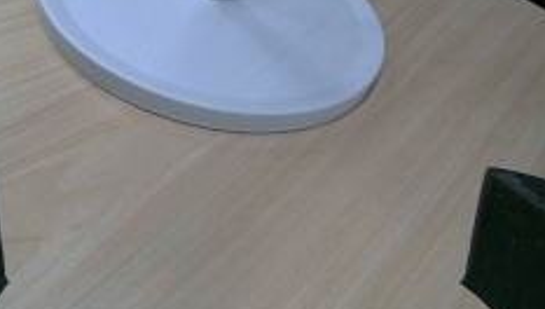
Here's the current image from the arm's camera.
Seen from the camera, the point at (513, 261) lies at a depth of 88 mm.
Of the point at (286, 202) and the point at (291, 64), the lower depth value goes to the point at (286, 202).
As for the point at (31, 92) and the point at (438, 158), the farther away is the point at (438, 158).
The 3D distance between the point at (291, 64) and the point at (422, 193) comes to 92 mm.
